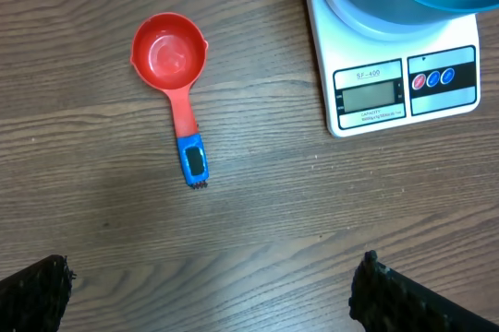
The sideways direction that takes the gripper toward the red button @ 419,79 is right.
Looking at the white scale @ 401,79 and the red measuring scoop @ 169,49, the one lying farther from the gripper's fingertips is the white scale.
